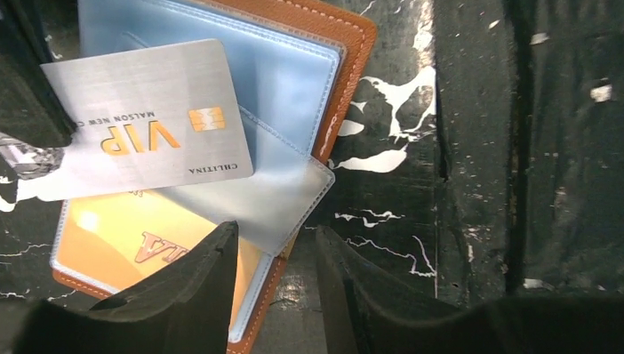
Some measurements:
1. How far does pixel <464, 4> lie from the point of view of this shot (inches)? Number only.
5.7
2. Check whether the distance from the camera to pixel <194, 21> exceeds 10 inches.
nope
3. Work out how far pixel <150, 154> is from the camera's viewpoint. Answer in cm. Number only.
12.8
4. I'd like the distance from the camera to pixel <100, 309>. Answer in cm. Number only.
6.7
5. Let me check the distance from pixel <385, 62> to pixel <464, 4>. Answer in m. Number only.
0.034
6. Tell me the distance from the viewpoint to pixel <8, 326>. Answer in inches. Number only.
1.2
